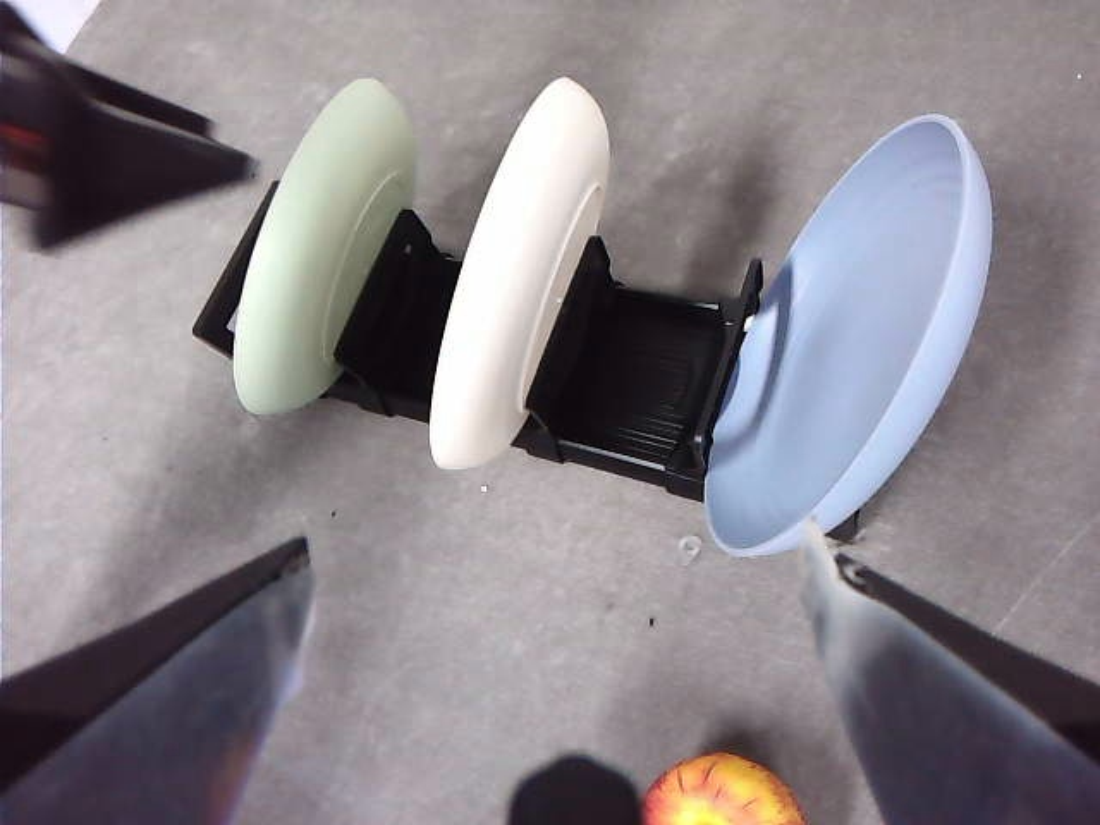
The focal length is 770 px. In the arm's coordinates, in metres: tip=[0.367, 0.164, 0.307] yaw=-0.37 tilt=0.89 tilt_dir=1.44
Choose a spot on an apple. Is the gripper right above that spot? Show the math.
Apple: at (715, 789)
Where the gripper would land: (723, 730)
Gap right in the picture ≈ 0.000 m
Gap up in the picture ≈ -0.028 m
Picture right, in the arm's axes = (cos(yaw), sin(yaw)) = (cos(-0.37), sin(-0.37)) = (0.932, -0.362)
Picture up, in the arm's axes = (-sin(yaw), cos(yaw)) = (0.362, 0.932)
Move = gap right × picture right + gap up × picture up = 0.000 × (0.932, -0.362) + (-0.028) × (0.362, 0.932) = (-0.010, -0.026) m
New position = tip + move = (0.367, 0.164) + (-0.010, -0.026) = (0.357, 0.138) m
Distance to move = √((-0.010)² + (-0.026)²) = 0.028 m
Lined up (within 0.02 m)? 0.028 ≥ 0.02, so no
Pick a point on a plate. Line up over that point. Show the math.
Plate: at (856, 339)
Where the gripper would land: (723, 730)
Gap right in the picture ≈ 0.081 m
Gap up in the picture ≈ 0.153 m
Picture right, in the arm's axes = (cos(yaw), sin(yaw)) = (cos(-0.37), sin(-0.37)) = (0.932, -0.362)
Picture up, in the arm's axes = (-sin(yaw), cos(yaw)) = (0.362, 0.932)
Move = gap right × picture right + gap up × picture up = 0.081 × (0.932, -0.362) + 0.153 × (0.362, 0.932) = (0.131, 0.113) m
New position = tip + move = (0.367, 0.164) + (0.131, 0.113) = (0.498, 0.277) m
Distance to move = √(0.131² + 0.113²) = 0.173 m
Already lined up (within 0.02 m)? 0.173 ≥ 0.02, so no
